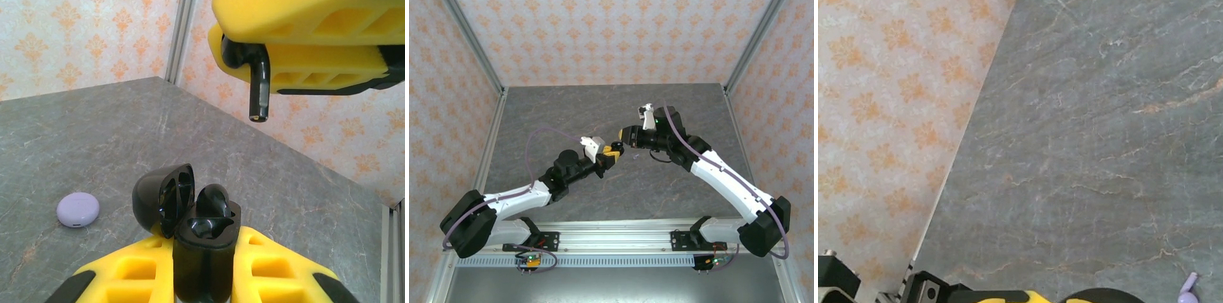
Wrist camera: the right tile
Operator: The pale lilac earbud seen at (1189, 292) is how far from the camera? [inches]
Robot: 12.2 inches
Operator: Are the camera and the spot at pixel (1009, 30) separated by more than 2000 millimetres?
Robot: no
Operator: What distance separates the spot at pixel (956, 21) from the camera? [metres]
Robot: 0.760 metres
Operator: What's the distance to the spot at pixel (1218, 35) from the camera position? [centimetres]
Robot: 39.1 centimetres
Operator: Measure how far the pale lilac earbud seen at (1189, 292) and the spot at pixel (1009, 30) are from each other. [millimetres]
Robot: 571 millimetres
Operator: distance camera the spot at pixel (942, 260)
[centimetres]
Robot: 60.8 centimetres
